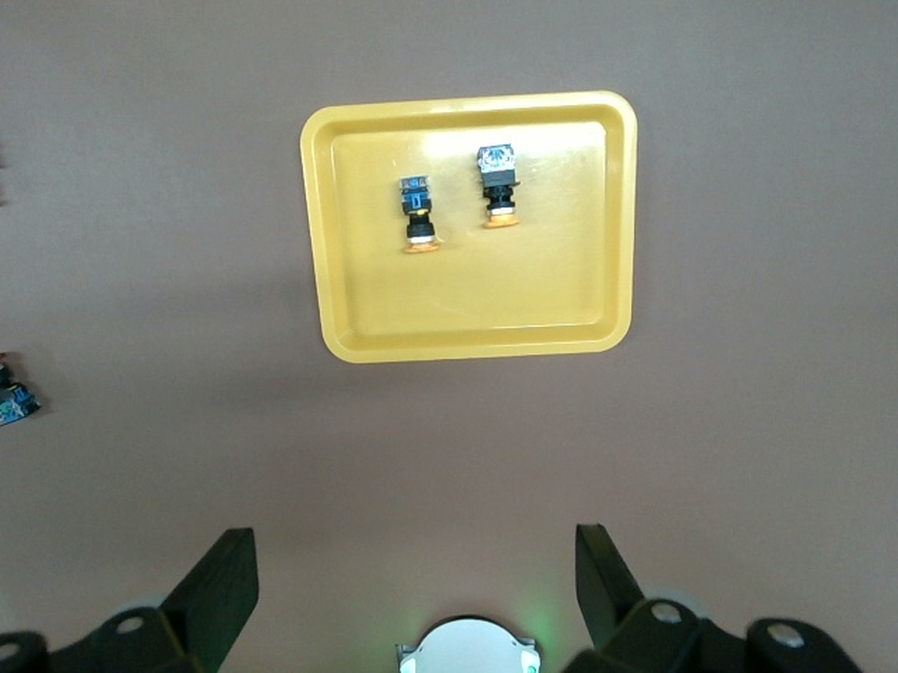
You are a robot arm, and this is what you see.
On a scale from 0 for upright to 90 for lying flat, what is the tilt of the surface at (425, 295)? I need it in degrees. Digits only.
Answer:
89
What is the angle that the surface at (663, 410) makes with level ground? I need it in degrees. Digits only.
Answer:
0
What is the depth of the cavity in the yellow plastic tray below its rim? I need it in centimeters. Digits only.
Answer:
2.3
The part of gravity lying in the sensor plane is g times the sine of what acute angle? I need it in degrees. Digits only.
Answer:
15
